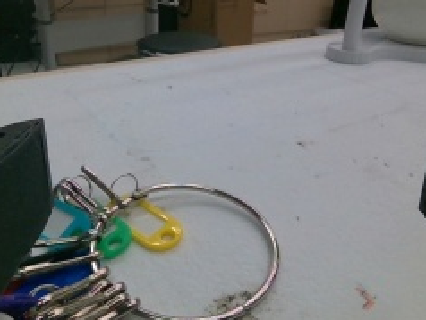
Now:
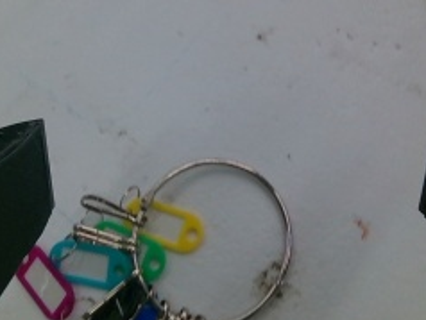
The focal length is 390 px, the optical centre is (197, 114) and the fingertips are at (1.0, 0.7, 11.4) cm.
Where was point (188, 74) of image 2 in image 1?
[225, 144]
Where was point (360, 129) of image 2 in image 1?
[382, 221]
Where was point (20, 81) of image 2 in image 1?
[84, 113]
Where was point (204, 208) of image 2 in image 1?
[192, 226]
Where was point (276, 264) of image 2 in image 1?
[247, 294]
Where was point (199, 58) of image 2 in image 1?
[239, 139]
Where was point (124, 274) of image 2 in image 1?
[80, 236]
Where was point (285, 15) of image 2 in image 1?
[328, 139]
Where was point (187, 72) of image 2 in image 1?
[224, 143]
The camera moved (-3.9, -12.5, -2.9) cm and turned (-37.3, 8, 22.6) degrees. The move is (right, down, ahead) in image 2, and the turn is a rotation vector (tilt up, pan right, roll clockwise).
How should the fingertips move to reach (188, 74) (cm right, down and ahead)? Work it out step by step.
Match in image 1: (225, 144)
Lens distortion: small
With the camera's turn undone = (225, 144) rotated by (37.3, -8, -22.6) degrees = (123, -135)
Shift in y = -135 - 74 = -209 px
Pixels from centre = -135 - 114 = -249 px
Depth = (focal length × move down - pixels from centre × move ahead) / shift = (390 × (-12.5) - (-249) × (-2.9)) / (-209) = (-4875 - 722.1) / (-209) = -5597.1 / (-209) = 26.8 cm
Right of the camera = (x - centre x) × depth / focal length = (188 - 197) × 26.8 / 390 = -0.6 cm
Down from the camera = (y - centre y) × depth / focal length = (74 - 114) × 26.8 / 390 = -2.7 cm
Offset = (right, down, depth) - fingertips = (-0.6, -2.7, 26.8) - (1.0, 0.7, 11.4) = (-1.6, -3.4, 15.4) cm
Would the fingertips close on that exact spot? no
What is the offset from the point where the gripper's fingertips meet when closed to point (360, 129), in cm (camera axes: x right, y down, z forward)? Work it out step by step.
Match in image 1: (382, 221)
Lens distortion: small
With the camera's turn undone = (382, 221) rotated by (37.3, -8, -22.6) degrees = (308, -111)
Shift in y = -111 - 129 = -240 px
Pixels from centre = -111 - 114 = -225 px
Depth = (focal length × move down - pixels from centre × move ahead) / shift = (390 × (-12.5) - (-225) × (-2.9)) / (-240) = (-4875 - 652.5) / (-240) = -5527.5 / (-240) = 23.0 cm
Right of the camera = (x - centre x) × depth / focal length = (360 - 197) × 23.0 / 390 = 9.6 cm
Down from the camera = (y - centre y) × depth / focal length = (129 - 114) × 23.0 / 390 = 0.9 cm
Offset = (right, down, depth) - fingertips = (9.6, 0.9, 23.0) - (1.0, 0.7, 11.4) = (8.6, 0.2, 11.6) cm
Would the fingertips close on that exact spot? no
